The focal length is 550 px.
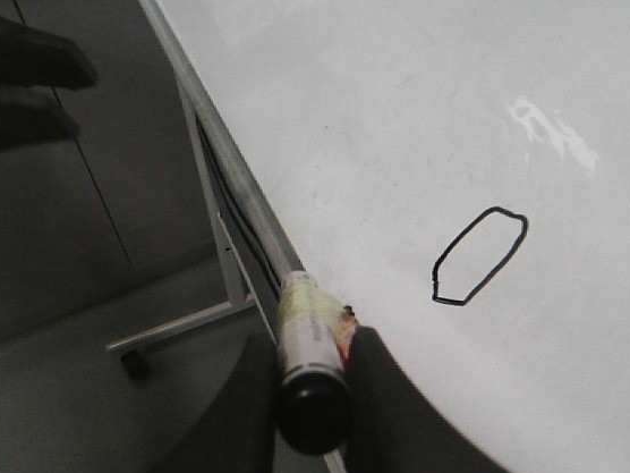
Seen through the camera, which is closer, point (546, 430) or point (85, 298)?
point (546, 430)

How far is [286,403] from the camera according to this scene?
4.10 inches

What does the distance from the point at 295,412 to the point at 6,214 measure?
1144 millimetres

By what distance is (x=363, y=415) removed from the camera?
0.289 feet

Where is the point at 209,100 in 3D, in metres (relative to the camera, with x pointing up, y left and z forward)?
(0.116, 0.090, 0.469)

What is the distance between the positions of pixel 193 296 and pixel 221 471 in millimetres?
1385

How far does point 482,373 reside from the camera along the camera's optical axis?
0.805ft

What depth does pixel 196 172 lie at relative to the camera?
120.8 centimetres

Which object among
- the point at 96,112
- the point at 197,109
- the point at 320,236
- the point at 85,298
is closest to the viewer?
the point at 320,236

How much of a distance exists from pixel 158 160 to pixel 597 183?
40.40 inches

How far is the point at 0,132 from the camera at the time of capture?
18.0 centimetres

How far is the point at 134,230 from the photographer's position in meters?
1.256

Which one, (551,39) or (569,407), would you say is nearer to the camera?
(569,407)

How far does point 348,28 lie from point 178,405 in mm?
1080

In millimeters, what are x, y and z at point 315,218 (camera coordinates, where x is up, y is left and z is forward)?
(11, 0, 341)

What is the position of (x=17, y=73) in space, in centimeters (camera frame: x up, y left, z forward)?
(5.4, 9.8, 18.3)

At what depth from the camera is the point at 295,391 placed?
104 mm

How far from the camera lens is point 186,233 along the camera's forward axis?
1.331 metres

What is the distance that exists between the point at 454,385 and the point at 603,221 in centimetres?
9.5

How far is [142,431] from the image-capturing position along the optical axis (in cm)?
121.1

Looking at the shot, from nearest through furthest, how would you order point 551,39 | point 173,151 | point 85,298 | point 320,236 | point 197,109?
point 551,39 → point 320,236 → point 197,109 → point 173,151 → point 85,298

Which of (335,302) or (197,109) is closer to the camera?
(335,302)
